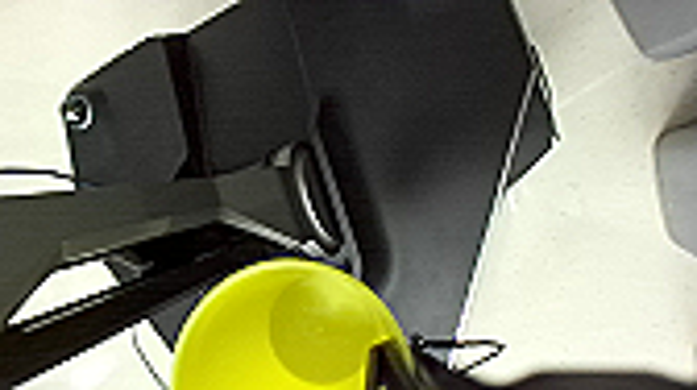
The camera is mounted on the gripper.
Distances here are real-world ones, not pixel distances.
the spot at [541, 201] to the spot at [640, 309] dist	24.5cm
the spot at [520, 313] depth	69.4cm
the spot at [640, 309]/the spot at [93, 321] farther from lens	the spot at [640, 309]
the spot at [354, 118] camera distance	42.3cm
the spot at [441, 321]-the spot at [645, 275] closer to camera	the spot at [441, 321]
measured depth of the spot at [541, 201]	66.0cm
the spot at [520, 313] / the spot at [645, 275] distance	20.9cm
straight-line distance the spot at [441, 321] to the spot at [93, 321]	30.6cm
